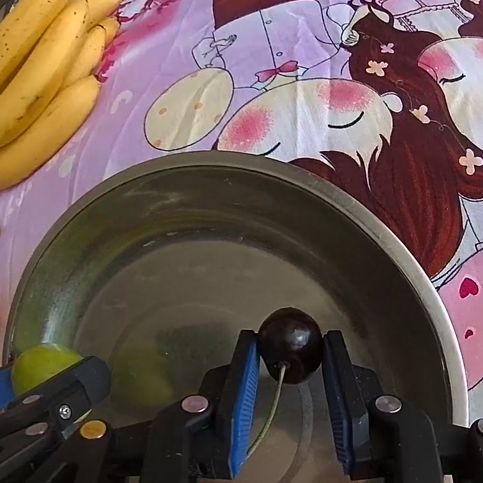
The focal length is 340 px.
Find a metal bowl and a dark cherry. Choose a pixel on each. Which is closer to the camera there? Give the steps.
Metal bowl: at (184, 249), depth ≈ 16.7 cm
Dark cherry: at (291, 336), depth ≈ 11.0 cm
Comparison: 11.0 < 16.7
Closer: dark cherry
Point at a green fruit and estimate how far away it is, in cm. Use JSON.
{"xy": [43, 361], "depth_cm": 11.7}
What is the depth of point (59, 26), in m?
0.17
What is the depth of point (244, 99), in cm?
17.7
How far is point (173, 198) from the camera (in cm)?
15.6
